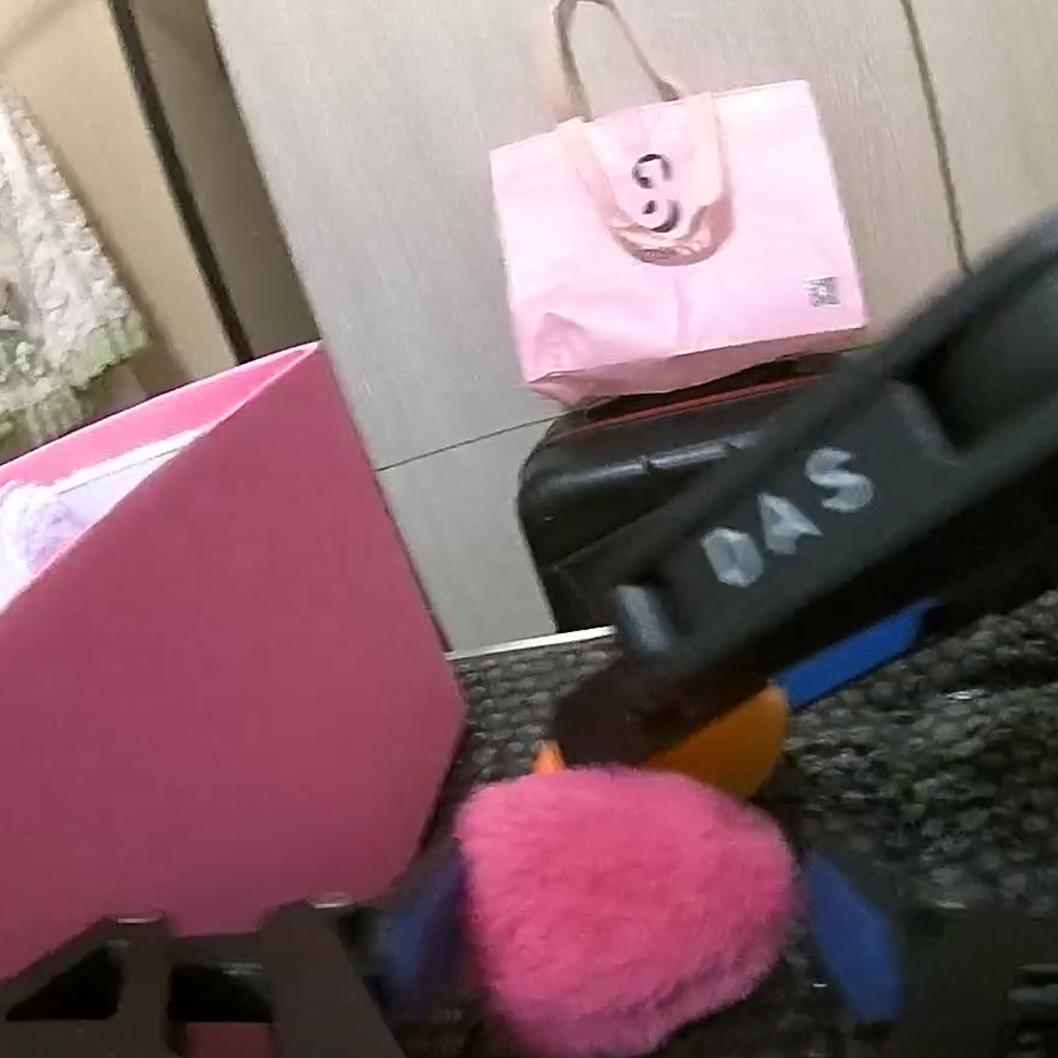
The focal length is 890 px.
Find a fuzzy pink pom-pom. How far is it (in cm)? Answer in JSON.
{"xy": [632, 902], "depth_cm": 12.7}
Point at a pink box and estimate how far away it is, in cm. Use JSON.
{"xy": [208, 718], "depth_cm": 13.6}
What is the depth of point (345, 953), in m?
0.090
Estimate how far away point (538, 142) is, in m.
0.743
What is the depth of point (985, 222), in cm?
81.7
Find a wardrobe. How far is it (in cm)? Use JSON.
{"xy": [977, 67], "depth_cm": 72.1}
